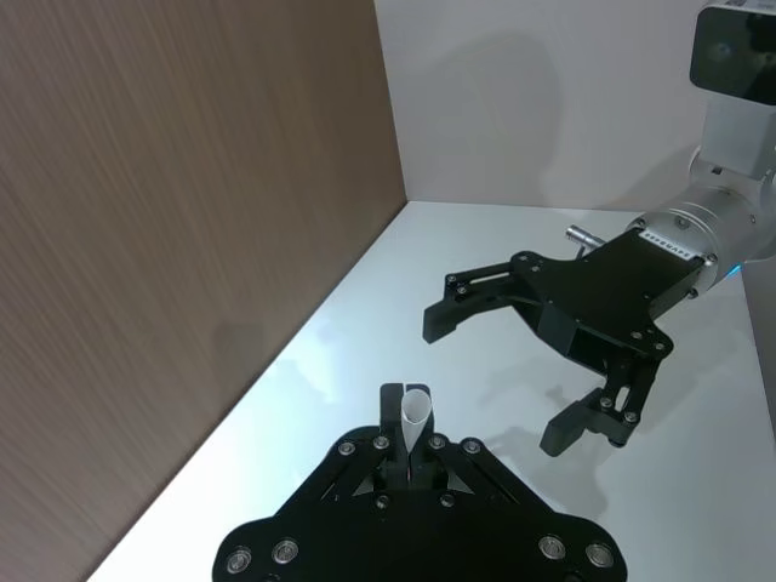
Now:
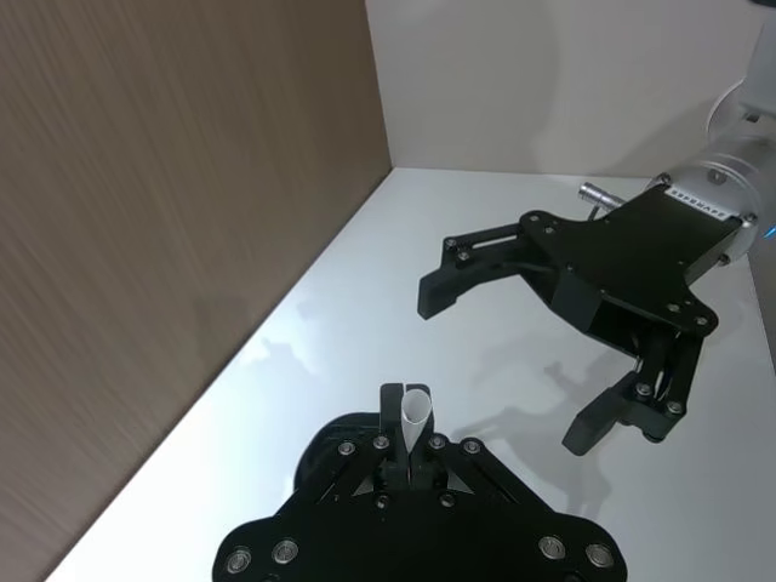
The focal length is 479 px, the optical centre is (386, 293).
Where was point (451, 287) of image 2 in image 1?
[451, 317]
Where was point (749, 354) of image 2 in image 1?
[742, 380]
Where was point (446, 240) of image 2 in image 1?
[448, 277]
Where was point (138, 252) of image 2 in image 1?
[177, 281]
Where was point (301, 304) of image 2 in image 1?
[319, 330]
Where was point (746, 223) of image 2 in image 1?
[708, 262]
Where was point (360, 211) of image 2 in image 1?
[376, 242]
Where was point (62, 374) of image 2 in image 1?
[109, 389]
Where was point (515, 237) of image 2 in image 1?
[508, 273]
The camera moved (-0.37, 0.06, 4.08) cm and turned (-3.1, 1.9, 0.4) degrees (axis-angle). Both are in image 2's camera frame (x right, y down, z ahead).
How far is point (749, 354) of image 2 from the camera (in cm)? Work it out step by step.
Match in image 1: (742, 380)
Lens distortion: small
With the camera's turn undone = (742, 380) rotated by (3.1, -1.9, -0.4) degrees = (716, 349)
Disparity in x = 716 - 749 = -33 px
Pixels from centre = 716 - 386 = 330 px
Depth = (focal length * move right - pixels from centre * move ahead) / disparity = (479 * (-0.37) - 330 * 4.08) / (-33) = (-177.23 - 1346.4) / (-33) = -1523.63 / (-33) = 46.2 cm
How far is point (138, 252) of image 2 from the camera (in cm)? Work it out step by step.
Match in image 1: (177, 281)
Lens distortion: small
With the camera's turn undone = (177, 281) rotated by (3.1, -1.9, -0.4) degrees = (157, 256)
Disparity in x = 157 - 138 = 19 px
Pixels from centre = 157 - 386 = -229 px
Depth = (focal length * move right - pixels from centre * move ahead) / disparity = (479 * (-0.37) - (-229) * 4.08) / 19 = (-177.23 - (-934.32)) / 19 = 757.09 / 19 = 39.8 cm
